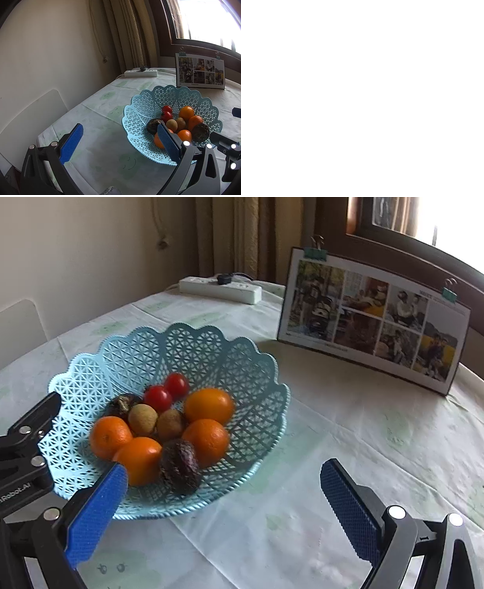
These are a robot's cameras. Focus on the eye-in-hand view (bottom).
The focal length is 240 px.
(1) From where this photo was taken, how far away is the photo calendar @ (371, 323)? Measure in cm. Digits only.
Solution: 29.0
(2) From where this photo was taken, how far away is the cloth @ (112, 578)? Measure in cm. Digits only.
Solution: 11.1
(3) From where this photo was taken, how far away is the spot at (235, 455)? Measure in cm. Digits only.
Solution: 18.0
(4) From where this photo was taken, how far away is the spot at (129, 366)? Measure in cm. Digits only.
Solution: 24.7
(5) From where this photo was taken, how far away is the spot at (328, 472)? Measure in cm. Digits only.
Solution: 9.7
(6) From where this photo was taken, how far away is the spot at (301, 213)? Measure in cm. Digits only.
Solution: 57.6
